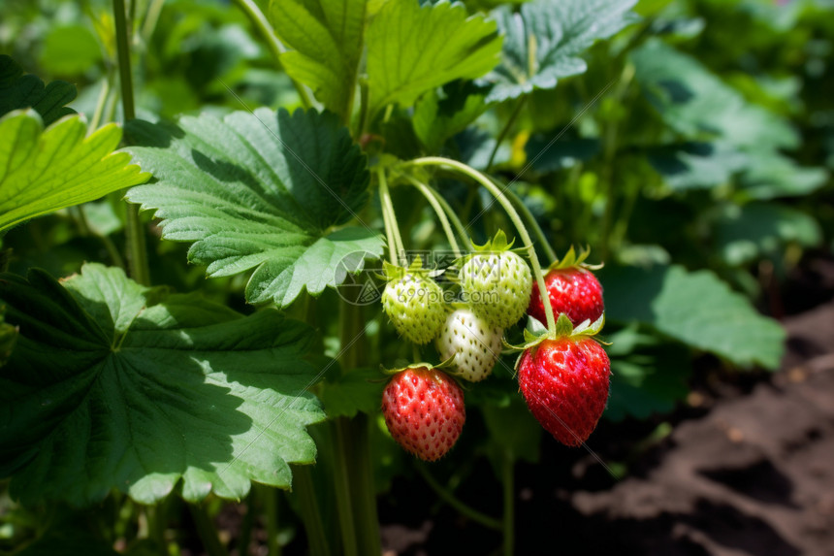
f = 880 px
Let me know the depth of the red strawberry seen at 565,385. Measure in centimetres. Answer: approx. 26.2 centimetres
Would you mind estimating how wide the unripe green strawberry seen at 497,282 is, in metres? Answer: approx. 0.021 metres
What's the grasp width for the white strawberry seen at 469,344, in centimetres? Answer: approx. 2.1 centimetres
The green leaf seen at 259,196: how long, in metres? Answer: approx. 0.087 metres
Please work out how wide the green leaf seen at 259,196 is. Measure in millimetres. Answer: approx. 55 millimetres
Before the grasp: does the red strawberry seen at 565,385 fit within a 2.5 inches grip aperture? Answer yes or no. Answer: yes
